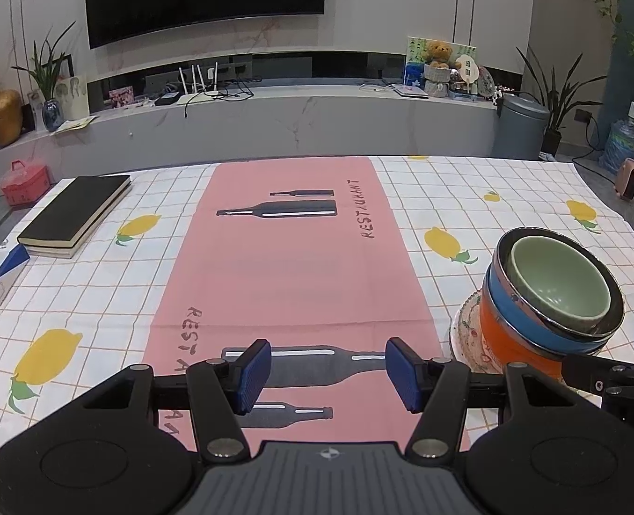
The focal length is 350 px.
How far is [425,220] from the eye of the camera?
0.496 meters

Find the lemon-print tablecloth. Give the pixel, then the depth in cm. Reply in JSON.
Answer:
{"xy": [467, 193], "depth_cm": 56.6}

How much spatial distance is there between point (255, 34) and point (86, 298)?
1.628 m

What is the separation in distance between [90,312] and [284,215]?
301 mm

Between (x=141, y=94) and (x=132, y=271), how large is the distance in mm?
1715

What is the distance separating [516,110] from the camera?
4.416ft

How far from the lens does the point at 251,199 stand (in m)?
0.540

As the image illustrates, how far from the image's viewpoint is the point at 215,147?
5.282ft

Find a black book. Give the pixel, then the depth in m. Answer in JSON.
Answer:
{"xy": [76, 214], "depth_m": 0.479}

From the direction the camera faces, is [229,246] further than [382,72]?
No

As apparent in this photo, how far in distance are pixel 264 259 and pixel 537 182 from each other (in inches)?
23.42

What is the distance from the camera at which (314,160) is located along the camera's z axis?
663mm

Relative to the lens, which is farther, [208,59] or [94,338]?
[208,59]

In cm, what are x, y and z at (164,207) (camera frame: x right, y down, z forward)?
(-25.0, -8.2, 53.0)

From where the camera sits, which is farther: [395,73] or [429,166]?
[395,73]

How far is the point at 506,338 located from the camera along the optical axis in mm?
242

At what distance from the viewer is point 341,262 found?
422 millimetres

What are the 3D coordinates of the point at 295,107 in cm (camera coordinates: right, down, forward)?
(-10.1, -69.9, 151.7)

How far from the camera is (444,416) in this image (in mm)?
68
